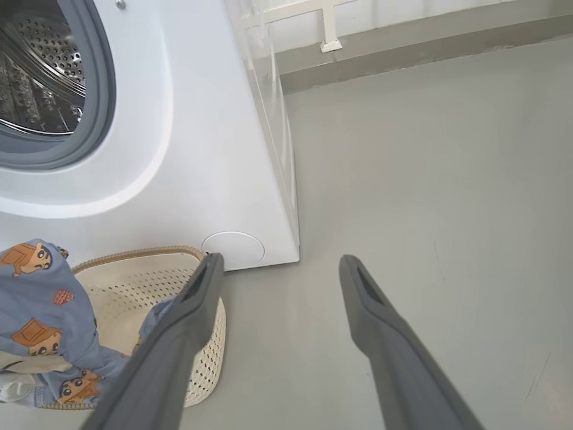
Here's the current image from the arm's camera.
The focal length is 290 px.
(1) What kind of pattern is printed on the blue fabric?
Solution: Cartoon characters
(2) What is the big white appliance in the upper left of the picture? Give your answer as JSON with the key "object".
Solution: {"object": "washing machine"}
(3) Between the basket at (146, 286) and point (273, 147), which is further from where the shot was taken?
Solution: It's the basket at (146, 286).
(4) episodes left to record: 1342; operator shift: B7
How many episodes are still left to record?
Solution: 1342 episodes
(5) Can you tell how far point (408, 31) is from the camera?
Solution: 39.0 inches, roughly.
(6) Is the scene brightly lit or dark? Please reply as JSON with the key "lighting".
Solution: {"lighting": "brightly lit"}
